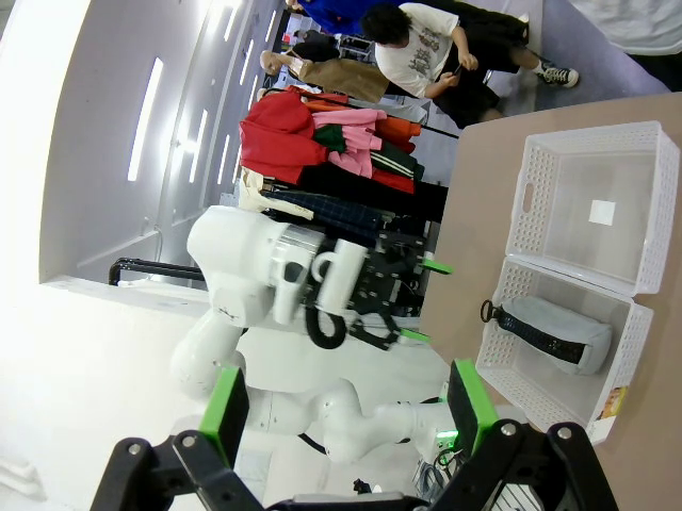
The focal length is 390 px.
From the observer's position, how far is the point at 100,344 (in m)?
1.764

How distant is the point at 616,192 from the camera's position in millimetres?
463

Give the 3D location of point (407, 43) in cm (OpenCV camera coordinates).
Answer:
(30.3, -107.6, 166.5)

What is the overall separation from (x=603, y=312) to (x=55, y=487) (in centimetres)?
320.1

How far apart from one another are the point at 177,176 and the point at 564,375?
4.432 m

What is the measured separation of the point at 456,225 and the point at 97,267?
2582 mm

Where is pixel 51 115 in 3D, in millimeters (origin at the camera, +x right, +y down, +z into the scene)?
(-1522, -766, 1486)

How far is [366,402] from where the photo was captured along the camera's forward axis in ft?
6.878

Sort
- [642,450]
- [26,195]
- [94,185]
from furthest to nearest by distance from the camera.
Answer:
1. [94,185]
2. [26,195]
3. [642,450]

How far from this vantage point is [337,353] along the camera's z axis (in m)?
2.011

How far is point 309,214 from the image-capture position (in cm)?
191.8

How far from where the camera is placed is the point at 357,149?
184.0cm

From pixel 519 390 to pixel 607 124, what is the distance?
0.452m

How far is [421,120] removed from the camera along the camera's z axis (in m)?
3.618

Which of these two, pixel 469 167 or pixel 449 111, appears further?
pixel 449 111

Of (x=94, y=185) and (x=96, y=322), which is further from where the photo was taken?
(x=94, y=185)

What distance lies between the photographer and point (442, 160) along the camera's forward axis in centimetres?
319.9

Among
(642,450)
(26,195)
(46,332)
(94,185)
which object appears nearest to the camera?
(642,450)

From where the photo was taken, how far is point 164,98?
307.7 cm

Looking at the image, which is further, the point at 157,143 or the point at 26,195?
the point at 157,143

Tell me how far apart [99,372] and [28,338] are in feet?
1.680

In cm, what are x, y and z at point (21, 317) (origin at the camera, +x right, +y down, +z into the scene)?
(-184.6, 31.1, 163.9)

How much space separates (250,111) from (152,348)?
1.337 metres
